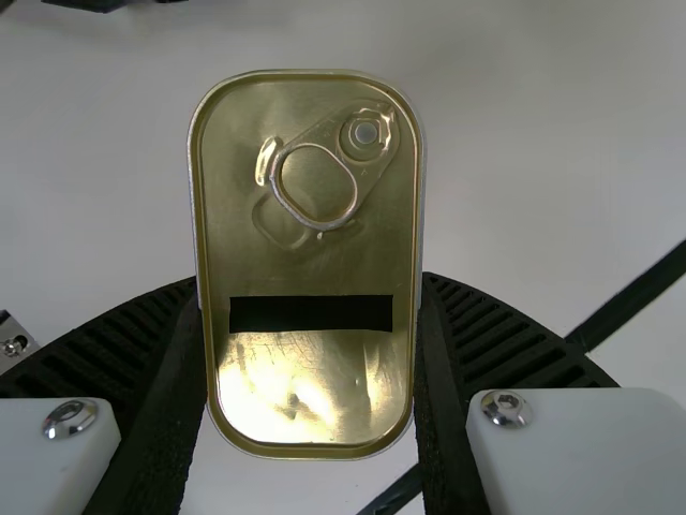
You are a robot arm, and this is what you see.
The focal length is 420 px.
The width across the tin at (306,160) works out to 52 mm.
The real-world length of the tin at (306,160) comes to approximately 92 mm.
